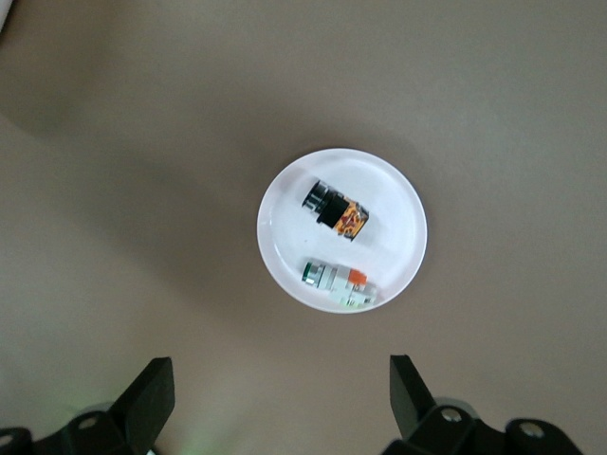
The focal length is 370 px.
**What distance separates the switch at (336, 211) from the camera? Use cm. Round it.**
About 38 cm.

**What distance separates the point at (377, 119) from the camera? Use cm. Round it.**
About 38 cm.

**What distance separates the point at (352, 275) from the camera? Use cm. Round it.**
About 41 cm.

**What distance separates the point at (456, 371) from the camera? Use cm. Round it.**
About 43 cm.

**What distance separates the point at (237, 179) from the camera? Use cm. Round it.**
About 42 cm.

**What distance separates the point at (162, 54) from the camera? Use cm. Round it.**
About 40 cm.

